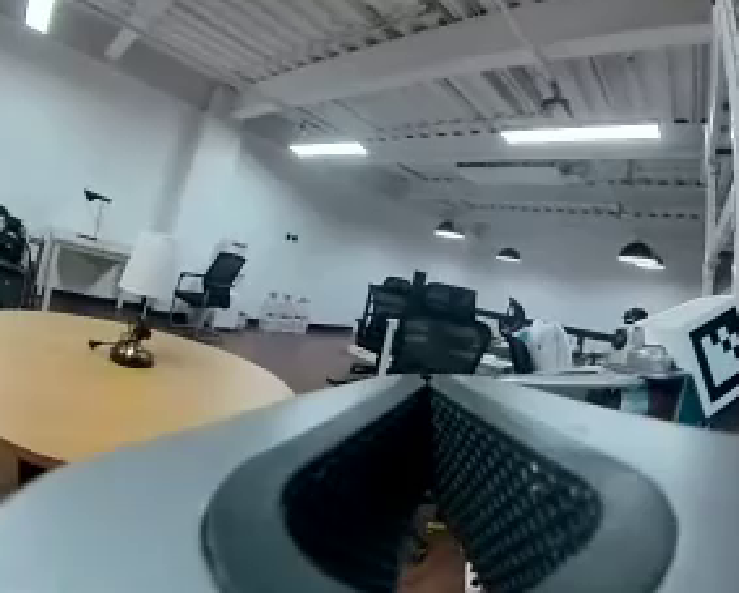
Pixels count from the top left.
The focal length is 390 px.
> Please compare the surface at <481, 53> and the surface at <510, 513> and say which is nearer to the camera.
the surface at <510, 513>
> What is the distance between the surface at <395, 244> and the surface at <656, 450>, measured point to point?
5480 millimetres
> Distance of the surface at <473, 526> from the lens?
99 millimetres
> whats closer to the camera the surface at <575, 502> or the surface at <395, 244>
the surface at <575, 502>
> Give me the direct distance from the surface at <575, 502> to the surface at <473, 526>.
39 millimetres
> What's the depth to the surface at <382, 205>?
5513 millimetres
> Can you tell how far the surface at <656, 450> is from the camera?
70 millimetres
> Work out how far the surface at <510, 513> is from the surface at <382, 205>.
5593 millimetres
